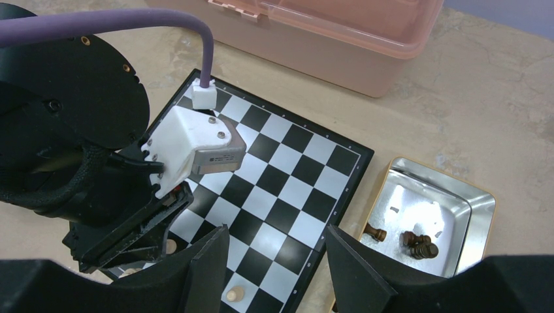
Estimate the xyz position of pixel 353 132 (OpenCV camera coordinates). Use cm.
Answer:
(9.5, -3.7, 38.1)

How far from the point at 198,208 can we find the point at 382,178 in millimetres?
220

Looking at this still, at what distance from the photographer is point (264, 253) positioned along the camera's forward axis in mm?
320

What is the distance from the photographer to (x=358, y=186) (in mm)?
353

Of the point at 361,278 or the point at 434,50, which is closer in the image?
the point at 361,278

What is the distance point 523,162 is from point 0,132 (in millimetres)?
483

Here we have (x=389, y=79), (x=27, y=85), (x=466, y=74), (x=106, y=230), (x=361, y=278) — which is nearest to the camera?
(x=361, y=278)

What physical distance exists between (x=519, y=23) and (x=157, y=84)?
550 mm

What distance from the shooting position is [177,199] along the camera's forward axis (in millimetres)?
225

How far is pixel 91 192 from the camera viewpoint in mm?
185

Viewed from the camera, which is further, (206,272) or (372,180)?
(372,180)

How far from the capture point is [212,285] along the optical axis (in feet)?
0.313

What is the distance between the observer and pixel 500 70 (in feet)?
1.312

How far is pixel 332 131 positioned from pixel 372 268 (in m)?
0.299

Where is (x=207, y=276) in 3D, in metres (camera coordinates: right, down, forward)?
(-0.024, 0.037, 0.089)

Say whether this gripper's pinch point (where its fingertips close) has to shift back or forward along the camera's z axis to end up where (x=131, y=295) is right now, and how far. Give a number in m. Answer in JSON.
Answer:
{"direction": "back", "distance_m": 0.102}

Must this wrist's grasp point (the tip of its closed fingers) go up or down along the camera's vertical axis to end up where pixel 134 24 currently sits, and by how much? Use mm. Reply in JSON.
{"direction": "up", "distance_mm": 89}

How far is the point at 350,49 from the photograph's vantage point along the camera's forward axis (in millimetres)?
316

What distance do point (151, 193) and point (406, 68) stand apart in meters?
0.379

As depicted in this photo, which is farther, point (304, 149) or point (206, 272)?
point (304, 149)

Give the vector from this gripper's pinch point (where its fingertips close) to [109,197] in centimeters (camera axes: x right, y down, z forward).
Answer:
(-11.8, -1.0, 5.0)

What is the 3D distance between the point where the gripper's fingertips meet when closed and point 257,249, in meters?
0.189

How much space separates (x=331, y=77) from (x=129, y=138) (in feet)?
0.993

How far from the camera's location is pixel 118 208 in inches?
8.00

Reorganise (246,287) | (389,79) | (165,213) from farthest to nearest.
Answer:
(389,79) > (246,287) > (165,213)

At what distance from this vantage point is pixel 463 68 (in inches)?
15.95

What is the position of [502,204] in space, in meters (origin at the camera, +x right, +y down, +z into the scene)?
(0.265, 0.054, 0.337)
